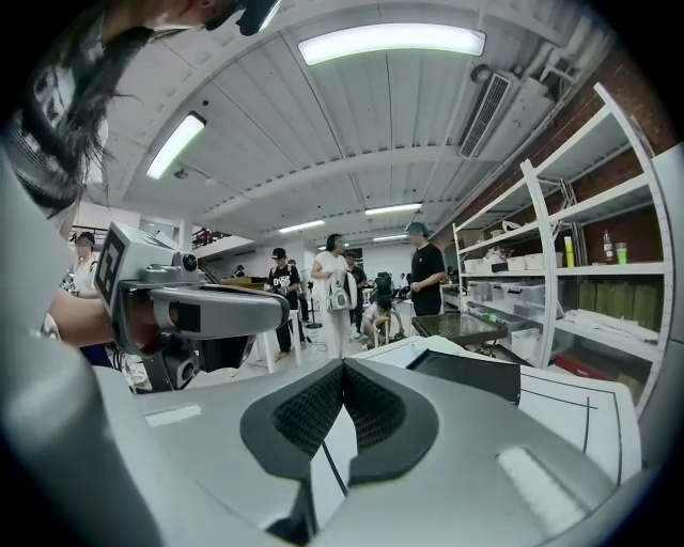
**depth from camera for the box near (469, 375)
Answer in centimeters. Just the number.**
26.6

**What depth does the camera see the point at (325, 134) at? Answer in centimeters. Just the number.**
165.3

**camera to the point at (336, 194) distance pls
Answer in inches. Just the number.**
127.2

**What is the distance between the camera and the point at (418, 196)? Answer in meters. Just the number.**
3.371

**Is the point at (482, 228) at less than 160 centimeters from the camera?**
No.

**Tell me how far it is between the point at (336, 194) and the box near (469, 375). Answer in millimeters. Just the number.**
3577

